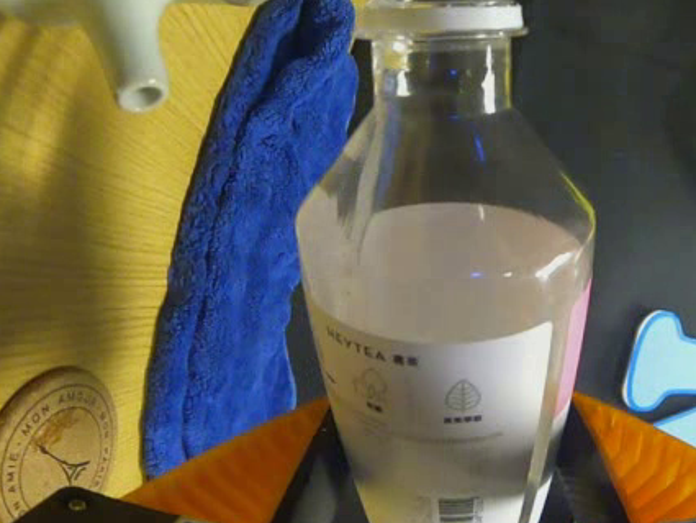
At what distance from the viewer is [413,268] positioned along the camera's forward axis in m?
0.079

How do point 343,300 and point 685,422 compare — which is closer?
point 343,300

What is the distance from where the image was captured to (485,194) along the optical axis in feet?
0.264

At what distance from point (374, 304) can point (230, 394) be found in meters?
0.265

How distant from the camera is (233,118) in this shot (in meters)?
0.279

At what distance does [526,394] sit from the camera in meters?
0.085

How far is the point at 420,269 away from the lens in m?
0.079

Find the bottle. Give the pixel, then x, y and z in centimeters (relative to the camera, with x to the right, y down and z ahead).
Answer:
[444,276], at (1.4, 0.3, 7.8)

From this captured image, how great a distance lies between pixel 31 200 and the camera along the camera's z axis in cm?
16.1

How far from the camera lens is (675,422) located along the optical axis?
0.471m

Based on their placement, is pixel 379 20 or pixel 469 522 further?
pixel 469 522

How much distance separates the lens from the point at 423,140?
84 mm

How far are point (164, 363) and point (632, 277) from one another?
445mm

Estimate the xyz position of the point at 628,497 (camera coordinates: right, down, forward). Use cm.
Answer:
(4.9, 5.4, 8.1)

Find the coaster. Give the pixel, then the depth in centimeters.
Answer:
[51, 438], 18.6 centimeters

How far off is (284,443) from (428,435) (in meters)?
0.043

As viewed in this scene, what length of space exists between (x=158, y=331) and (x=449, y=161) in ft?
0.805

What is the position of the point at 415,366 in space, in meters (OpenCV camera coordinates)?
(0.010, 0.019, 0.080)

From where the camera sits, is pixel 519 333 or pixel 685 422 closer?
pixel 519 333
